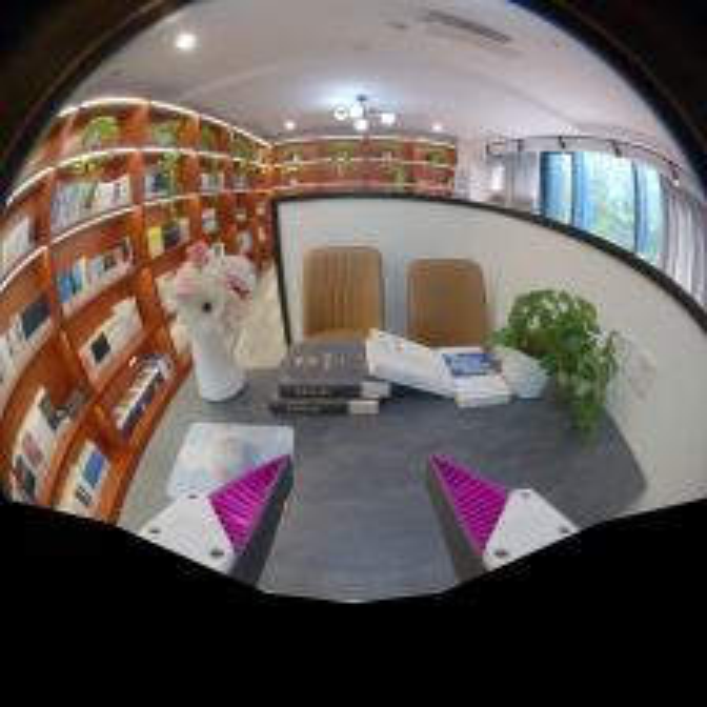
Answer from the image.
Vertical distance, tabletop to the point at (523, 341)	5.7in
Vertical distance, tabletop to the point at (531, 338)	6.0in
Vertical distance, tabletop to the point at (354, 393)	1.7in
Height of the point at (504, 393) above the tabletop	1.2in
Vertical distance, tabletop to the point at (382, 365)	4.0in
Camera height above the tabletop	17.0in
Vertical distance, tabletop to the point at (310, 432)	0.0in
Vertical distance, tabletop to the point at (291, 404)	1.1in
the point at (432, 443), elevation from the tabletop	0.0in
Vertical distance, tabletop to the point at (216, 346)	5.4in
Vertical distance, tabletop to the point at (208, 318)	9.0in
